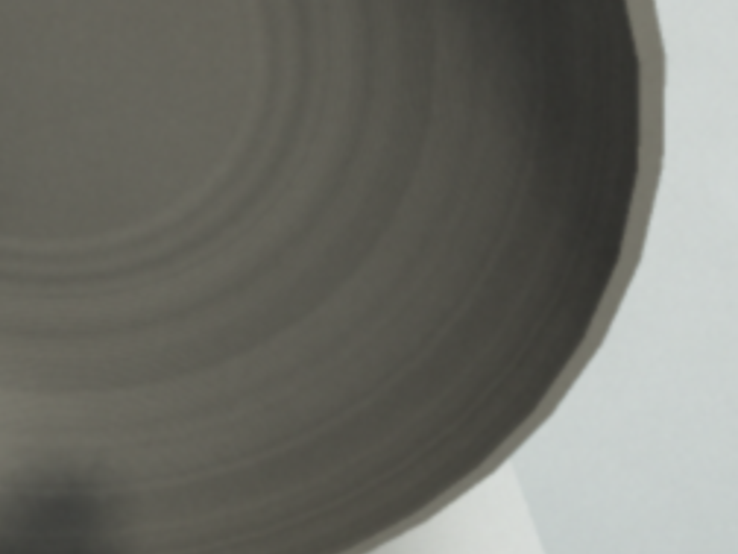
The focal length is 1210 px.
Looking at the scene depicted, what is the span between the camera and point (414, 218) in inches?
7.76

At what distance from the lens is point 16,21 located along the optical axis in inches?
7.23

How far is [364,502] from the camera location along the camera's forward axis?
0.203m

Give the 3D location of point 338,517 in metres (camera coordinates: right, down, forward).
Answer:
(-0.005, 0.041, 0.205)

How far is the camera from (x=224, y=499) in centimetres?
21.5

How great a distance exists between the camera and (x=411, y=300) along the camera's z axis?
0.201 meters

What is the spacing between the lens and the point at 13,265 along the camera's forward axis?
213mm

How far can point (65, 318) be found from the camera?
218 millimetres

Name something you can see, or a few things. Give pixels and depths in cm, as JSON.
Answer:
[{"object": "bowl", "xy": [60, 177], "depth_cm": 20.2}]

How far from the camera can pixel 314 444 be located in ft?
0.694
